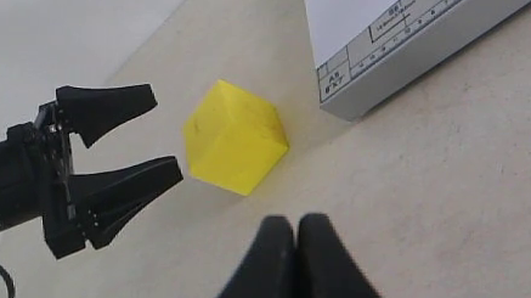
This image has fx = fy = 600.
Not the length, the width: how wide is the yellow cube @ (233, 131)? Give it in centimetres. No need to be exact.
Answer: I'd say 8cm.
